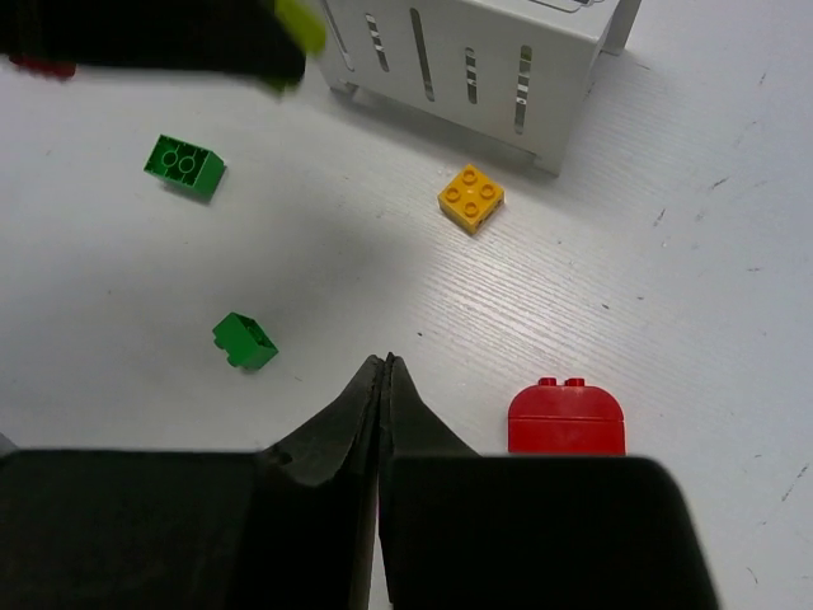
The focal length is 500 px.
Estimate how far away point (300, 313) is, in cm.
35.3
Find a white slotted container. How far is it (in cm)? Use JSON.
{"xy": [501, 69], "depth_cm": 26.3}
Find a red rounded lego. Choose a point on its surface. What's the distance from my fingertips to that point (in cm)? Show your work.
Where the fingertips would meet: pixel (385, 367), depth ≈ 14.9 cm
Red rounded lego: pixel (572, 418), depth ≈ 27.9 cm
Forward = object depth - fingertip depth = 27.9 - 14.9 = 13.0 cm
Right of the fingertips ≈ 9.9 cm
Down from the fingertips ≈ 4.3 cm
Straight-line distance = sqrt(forward^2 + right^2 + down^2) = sqrt(13.0^2 + 9.9^2 + 4.3^2) = 16.9 cm
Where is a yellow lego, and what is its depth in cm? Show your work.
Pixel: (473, 197)
Opposite edges: (451, 219), (489, 179)
Span in pixels = sqrt((489 - 451)^2 + (219 - 179)^2) = 55 px
True span ≈ 3.5 cm
Distance from the camera = focal length * true span / span in pixels = 500 * 3.5 / 55 = 31.8 cm
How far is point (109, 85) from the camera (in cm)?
42.1
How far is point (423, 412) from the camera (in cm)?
10.1
